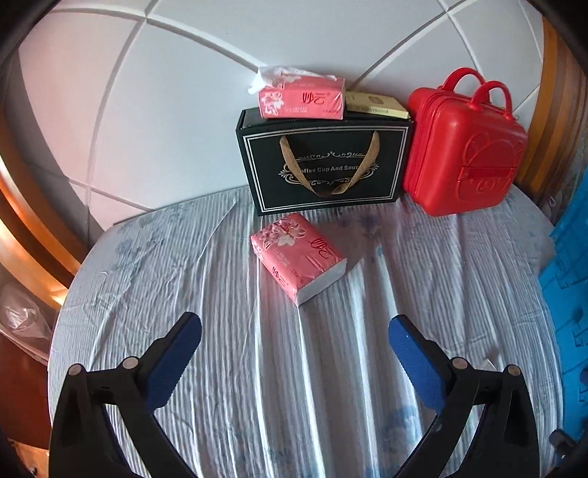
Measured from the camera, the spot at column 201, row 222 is 0.441 meters away.
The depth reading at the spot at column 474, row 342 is 0.238 meters.
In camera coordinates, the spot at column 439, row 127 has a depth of 0.265 meters.
